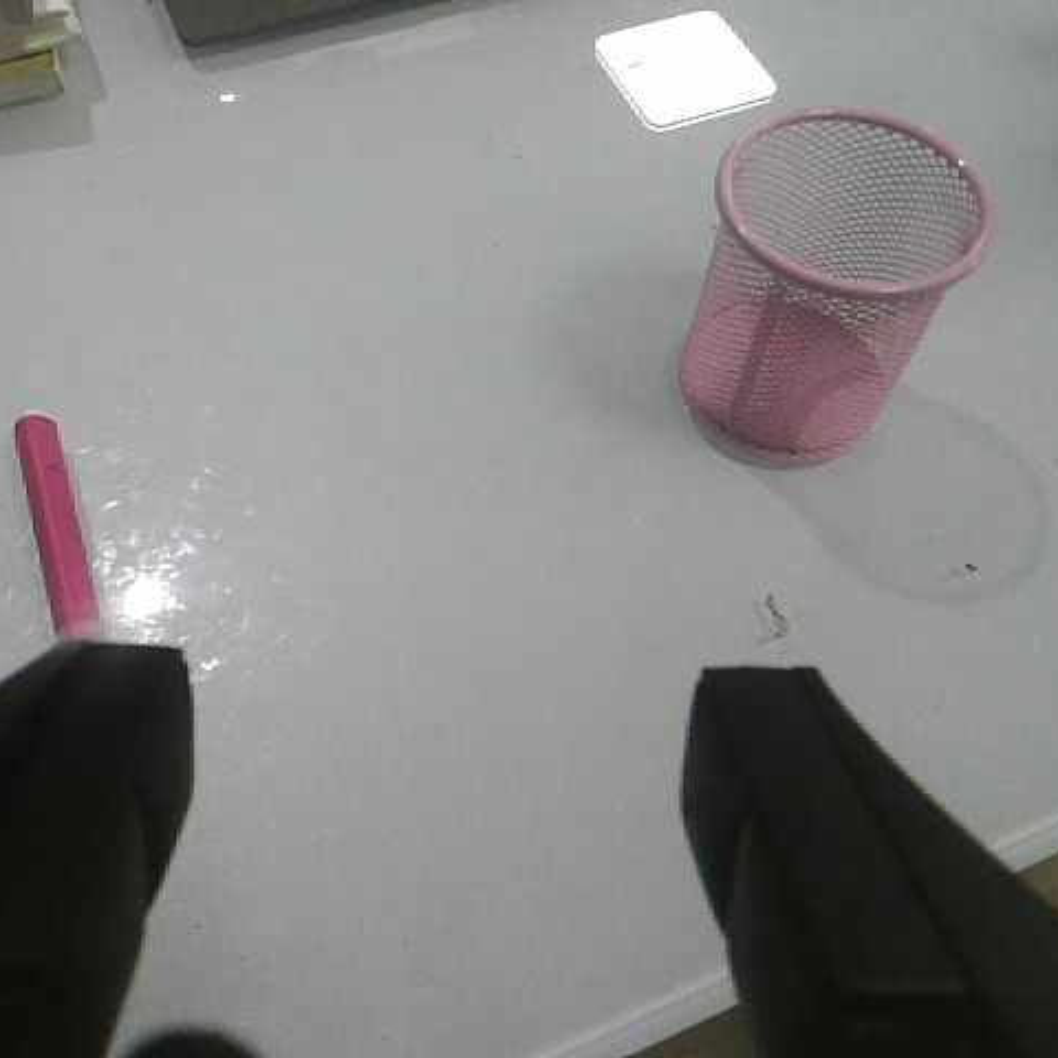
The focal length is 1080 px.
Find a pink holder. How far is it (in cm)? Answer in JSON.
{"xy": [856, 214], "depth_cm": 39.8}
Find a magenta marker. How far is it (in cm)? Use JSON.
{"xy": [38, 435], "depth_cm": 40.8}
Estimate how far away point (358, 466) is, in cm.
41.8
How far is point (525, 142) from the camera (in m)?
0.519
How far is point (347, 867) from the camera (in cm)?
33.6
